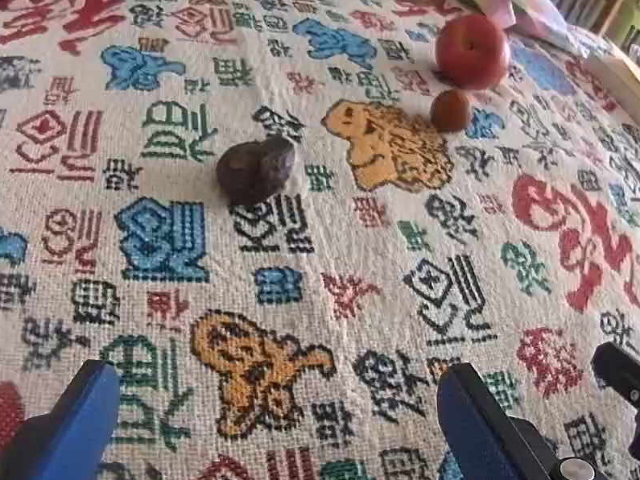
Q: Which direction, right or left, should a viewer glance to move from the dark wrinkled fruit at column 251, row 173 over to the small brown fruit at column 452, row 108 in this picture?
A: Right
Q: As the camera sees it, on which side, right or left, is the dark wrinkled fruit at column 251, row 173 free to be touched without a sideways swipe also catching the small brown fruit at column 452, row 108?
A: Left
